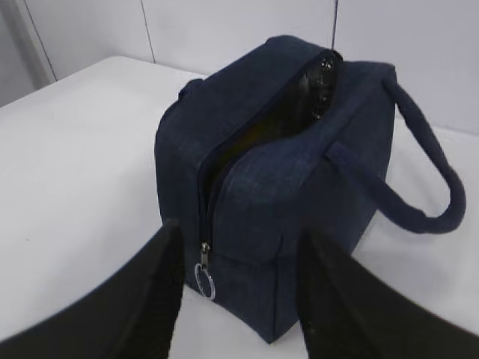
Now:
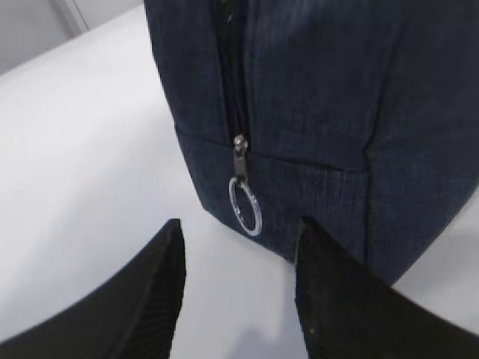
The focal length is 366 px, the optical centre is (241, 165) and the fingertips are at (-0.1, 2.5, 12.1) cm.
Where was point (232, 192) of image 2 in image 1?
[197, 271]
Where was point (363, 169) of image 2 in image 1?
[273, 268]
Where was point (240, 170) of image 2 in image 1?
[204, 261]
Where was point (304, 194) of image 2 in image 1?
[241, 279]
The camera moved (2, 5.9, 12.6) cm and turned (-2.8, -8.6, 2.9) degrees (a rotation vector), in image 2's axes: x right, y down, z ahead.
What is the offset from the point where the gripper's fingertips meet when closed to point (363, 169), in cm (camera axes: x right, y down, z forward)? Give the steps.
Match in image 1: (273, 268)
Lens distortion: small
Corrected for the turn = (273, 268) rotated by (2.8, 8.6, -2.9) degrees = (334, 248)
Parallax in y = 248 − 169 = 79 px
Pixels from centre = 248 − 165 = 83 px
Depth = (focal length × move down − pixels from centre × move ahead) ÷ parallax = (366 × 5.9 − 83 × 12.6) ÷ 79 = (2159.4 − 1045.8) ÷ 79 = 1113.6 ÷ 79 = 14.1 cm
Right of the camera = (x − centre x) × depth ÷ focal length = (363 − 241) × 14.1 ÷ 366 = 4.7 cm
Down from the camera = (y − centre y) × depth ÷ focal length = (169 − 165) × 14.1 ÷ 366 = 0.2 cm
From the fingertips = (right, down, depth) − fingertips = (4.7, 0.2, 14.1) − (-0.1, 2.5, 12.1) = (4.8, -2.3, 2.0) cm
Between the fingers? no
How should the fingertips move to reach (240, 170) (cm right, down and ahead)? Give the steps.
Match in image 1: (204, 261)
Lens distortion: small
Corrected for the turn = (204, 261) rotated by (2.8, 8.6, -2.9) degrees = (264, 242)
Parallax in y = 242 − 170 = 72 px
Pixels from centre = 242 − 165 = 77 px
Depth = (focal length × move down − pixels from centre × move ahead) ÷ parallax = (366 × 5.9 − 77 × 12.6) ÷ 72 = (2159.4 − 970.2) ÷ 72 = 1189.2 ÷ 72 = 16.5 cm
Right of the camera = (x − centre x) × depth ÷ focal length = (240 − 241) × 16.5 ÷ 366 = 0.0 cm
Down from the camera = (y − centre y) × depth ÷ focal length = (170 − 165) × 16.5 ÷ 366 = 0.2 cm
From the fingertips = (right, down, depth) − fingertips = (0.0, 0.2, 16.5) − (-0.1, 2.5, 12.1) = (0.1, -2.3, 4.4) cm
Between the fingers? no
